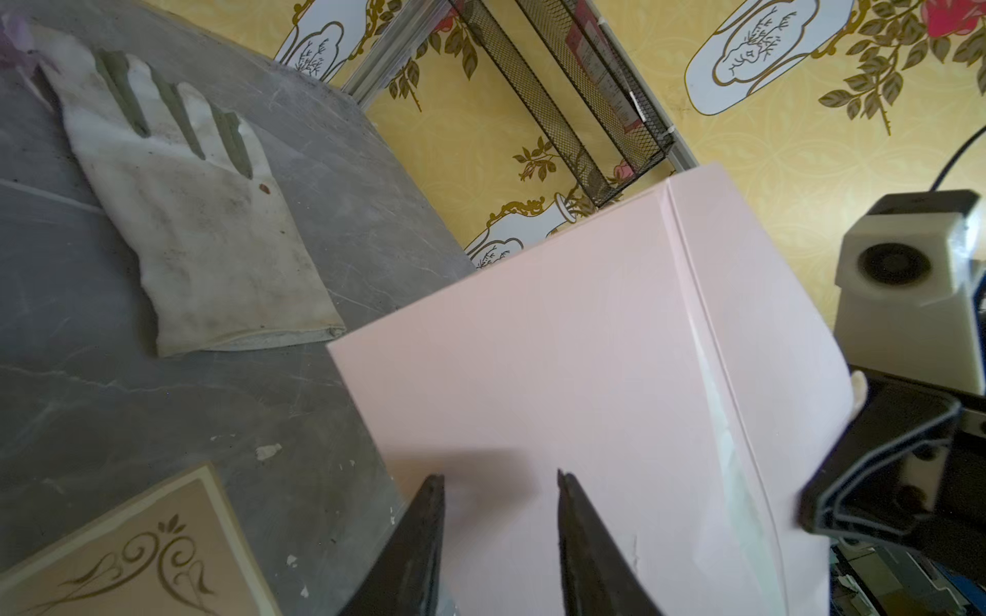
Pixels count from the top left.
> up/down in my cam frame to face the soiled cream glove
Up.
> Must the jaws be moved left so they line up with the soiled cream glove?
Yes.
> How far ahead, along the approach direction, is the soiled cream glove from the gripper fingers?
Roughly 21.2 centimeters.
